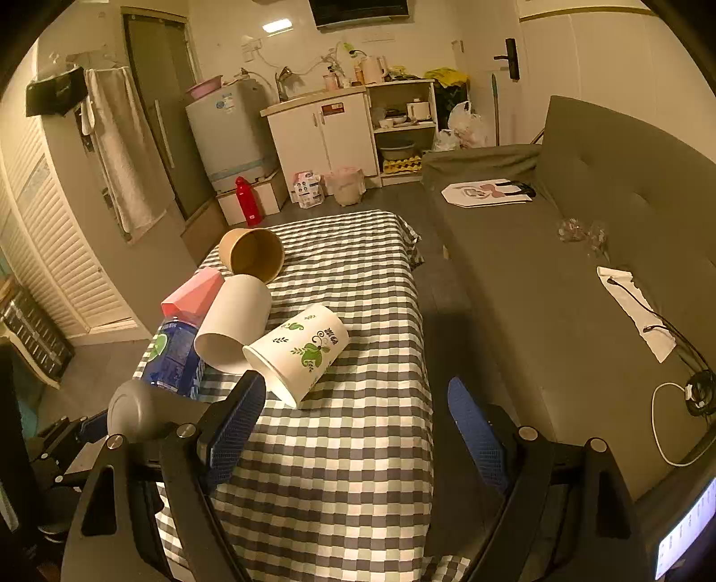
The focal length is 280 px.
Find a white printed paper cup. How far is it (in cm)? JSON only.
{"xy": [294, 354], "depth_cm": 21.6}
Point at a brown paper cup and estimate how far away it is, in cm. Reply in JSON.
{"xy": [247, 251], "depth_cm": 40.3}
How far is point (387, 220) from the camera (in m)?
0.474
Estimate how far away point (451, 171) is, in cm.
101.1
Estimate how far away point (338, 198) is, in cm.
178.3
